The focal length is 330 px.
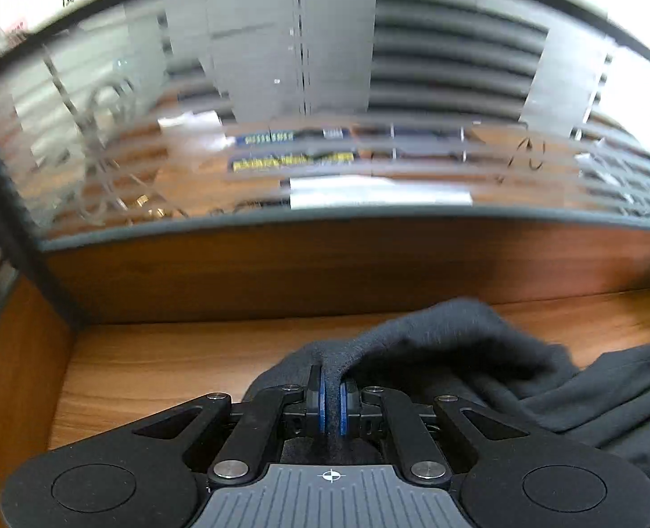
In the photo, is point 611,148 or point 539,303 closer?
point 611,148

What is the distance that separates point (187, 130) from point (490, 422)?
274 millimetres

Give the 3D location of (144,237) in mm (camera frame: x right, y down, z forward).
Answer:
(-170, -28, 291)

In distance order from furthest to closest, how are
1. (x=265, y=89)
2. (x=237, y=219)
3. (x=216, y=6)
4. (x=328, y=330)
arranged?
(x=328, y=330)
(x=237, y=219)
(x=265, y=89)
(x=216, y=6)

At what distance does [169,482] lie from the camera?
51 mm

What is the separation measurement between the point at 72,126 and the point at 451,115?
322 mm

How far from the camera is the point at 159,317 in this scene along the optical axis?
36.8 centimetres

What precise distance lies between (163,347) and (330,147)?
0.275 m

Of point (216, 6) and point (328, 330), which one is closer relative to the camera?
point (216, 6)

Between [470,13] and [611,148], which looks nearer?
[470,13]

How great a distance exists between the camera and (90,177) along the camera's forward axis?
26.0cm

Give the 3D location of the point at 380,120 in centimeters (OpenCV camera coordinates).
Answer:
(4.3, -11.2, 24.9)

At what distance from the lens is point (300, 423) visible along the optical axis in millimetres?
96

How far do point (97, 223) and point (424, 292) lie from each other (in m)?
0.354

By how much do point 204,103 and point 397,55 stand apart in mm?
147

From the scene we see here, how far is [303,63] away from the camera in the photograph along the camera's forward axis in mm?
216

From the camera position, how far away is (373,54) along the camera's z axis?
0.211 m

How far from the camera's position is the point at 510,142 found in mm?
255

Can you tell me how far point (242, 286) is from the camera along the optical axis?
1.121 ft

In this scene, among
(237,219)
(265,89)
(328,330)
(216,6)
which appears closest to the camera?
(216,6)

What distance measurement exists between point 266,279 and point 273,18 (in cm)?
23.7

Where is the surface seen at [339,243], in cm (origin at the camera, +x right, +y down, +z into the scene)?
(1.3, -1.8, 31.0)

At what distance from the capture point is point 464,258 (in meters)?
0.328
